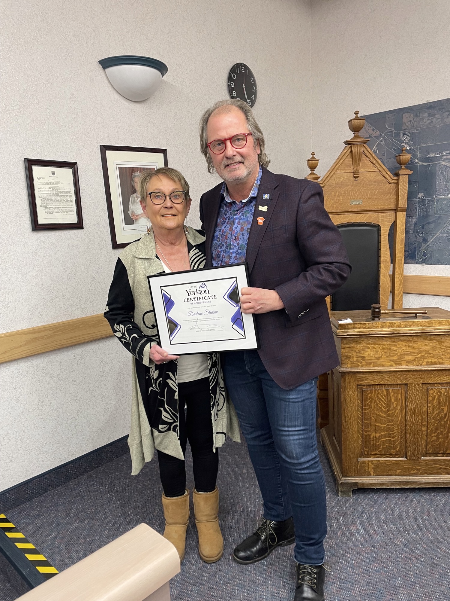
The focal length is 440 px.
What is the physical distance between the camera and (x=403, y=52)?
324 cm

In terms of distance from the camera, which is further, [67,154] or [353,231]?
[353,231]

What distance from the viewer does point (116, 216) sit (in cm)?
259

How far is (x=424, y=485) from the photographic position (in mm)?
2152

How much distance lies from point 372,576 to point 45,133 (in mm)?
2478

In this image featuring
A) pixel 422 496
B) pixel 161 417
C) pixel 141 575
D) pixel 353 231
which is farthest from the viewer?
pixel 353 231

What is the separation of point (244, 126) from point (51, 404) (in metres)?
1.78

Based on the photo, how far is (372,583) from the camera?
5.44 feet

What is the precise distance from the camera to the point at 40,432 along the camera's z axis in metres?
2.36

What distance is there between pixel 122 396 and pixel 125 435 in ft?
0.84

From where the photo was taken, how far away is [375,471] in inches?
85.3

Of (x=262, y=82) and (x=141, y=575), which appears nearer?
(x=141, y=575)

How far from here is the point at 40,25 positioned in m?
2.16

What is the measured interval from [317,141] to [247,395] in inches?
117

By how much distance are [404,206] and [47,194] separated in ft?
7.66

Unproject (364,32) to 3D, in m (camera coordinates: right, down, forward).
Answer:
(1.10, -2.10, 3.45)

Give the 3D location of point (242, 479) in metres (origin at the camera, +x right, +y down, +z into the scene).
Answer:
(0.10, 0.98, 2.41)

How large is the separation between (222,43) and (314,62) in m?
1.11

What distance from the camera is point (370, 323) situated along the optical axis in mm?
2043

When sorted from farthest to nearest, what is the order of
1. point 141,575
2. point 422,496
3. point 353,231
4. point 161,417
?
point 353,231 > point 422,496 > point 161,417 > point 141,575

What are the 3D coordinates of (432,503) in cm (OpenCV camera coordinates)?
(99, 97, 209)

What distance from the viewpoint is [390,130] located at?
11.1ft

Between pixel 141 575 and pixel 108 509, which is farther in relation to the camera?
pixel 108 509
